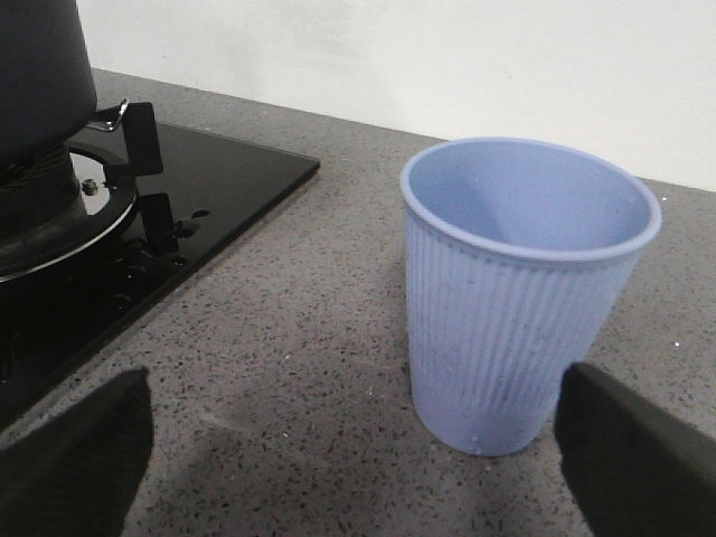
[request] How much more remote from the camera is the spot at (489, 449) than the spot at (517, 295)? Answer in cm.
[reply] 5.6cm.
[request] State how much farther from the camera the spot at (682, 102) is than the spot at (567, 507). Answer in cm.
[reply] 19.0cm.
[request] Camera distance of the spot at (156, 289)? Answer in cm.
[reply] 28.7cm.
